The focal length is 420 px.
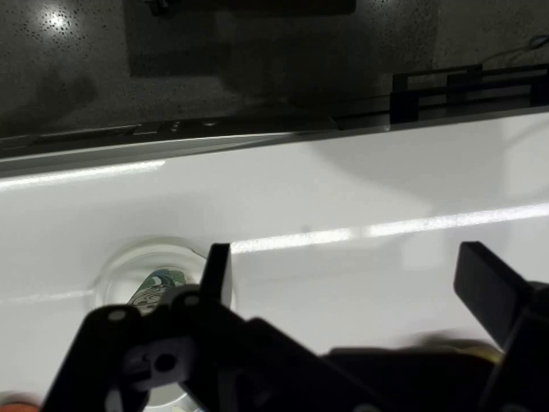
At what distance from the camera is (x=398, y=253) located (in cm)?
45.4

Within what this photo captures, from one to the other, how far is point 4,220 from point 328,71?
0.893m

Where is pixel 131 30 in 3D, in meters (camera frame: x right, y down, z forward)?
(-0.359, -0.441, 1.046)

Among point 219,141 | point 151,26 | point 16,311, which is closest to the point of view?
point 219,141

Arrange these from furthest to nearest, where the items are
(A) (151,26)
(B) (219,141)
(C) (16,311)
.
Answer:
(A) (151,26) → (C) (16,311) → (B) (219,141)

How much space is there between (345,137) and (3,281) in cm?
38.3

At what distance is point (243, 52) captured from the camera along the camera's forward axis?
108.2 centimetres

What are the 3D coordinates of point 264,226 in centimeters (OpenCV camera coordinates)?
(-1.0, 2.1, 43.3)

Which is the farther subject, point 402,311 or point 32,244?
point 402,311

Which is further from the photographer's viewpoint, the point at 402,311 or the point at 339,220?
the point at 402,311

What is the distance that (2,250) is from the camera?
424mm

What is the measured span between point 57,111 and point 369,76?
0.833 metres

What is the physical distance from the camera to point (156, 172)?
40.6cm

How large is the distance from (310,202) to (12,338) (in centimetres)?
36.1

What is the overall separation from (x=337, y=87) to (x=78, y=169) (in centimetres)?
86.1

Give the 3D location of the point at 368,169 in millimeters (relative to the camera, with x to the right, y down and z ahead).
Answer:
(92, -36, 418)

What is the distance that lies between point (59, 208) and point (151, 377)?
0.351 m

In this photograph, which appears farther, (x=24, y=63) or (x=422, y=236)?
(x=24, y=63)

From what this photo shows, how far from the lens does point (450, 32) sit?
1107 millimetres

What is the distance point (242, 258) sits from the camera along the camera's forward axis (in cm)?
44.4

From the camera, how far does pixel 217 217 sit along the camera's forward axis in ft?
1.400

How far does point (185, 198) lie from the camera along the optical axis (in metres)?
0.417

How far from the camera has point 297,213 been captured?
0.430 meters
